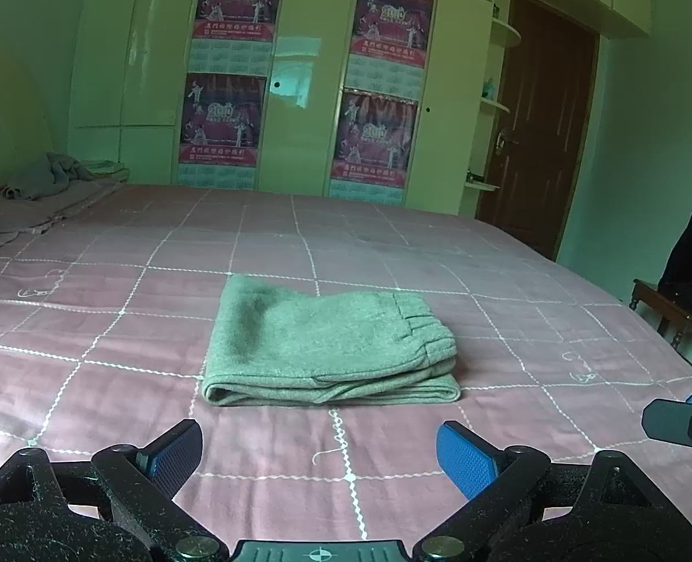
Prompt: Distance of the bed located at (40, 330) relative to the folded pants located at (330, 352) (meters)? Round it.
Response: approx. 0.41 m

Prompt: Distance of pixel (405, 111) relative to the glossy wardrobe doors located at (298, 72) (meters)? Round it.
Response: approx. 0.57 m

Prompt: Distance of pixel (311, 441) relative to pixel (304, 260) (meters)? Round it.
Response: approx. 0.53 m

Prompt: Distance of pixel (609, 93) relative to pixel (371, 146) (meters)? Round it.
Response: approx. 2.03 m

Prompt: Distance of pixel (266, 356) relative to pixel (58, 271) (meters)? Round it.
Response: approx. 0.49 m

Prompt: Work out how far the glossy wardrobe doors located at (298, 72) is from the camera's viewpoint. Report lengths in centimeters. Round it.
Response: approx. 187 cm

